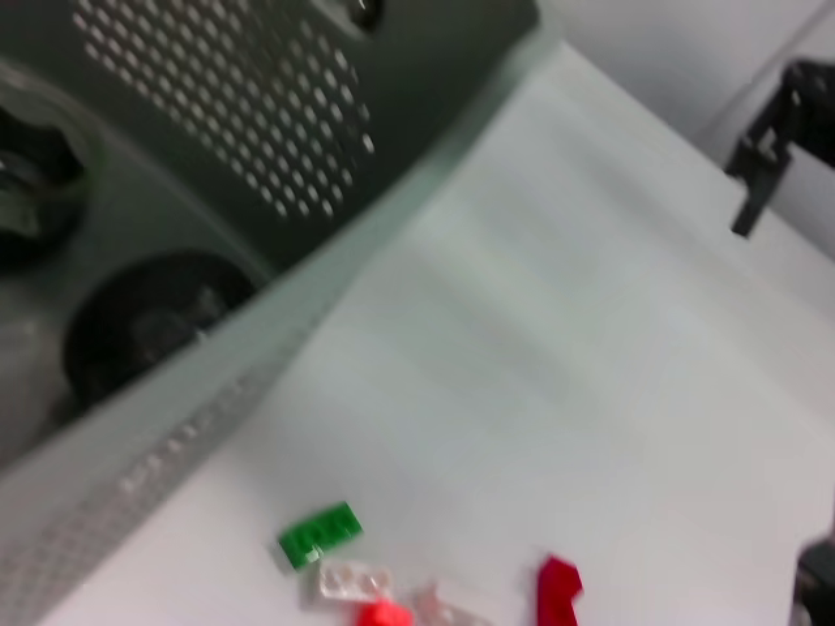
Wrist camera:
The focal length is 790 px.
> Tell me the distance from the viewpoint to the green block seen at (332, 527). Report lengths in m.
around 0.320 m
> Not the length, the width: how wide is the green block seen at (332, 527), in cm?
around 1.4 cm
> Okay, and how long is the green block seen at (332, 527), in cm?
around 3.1 cm
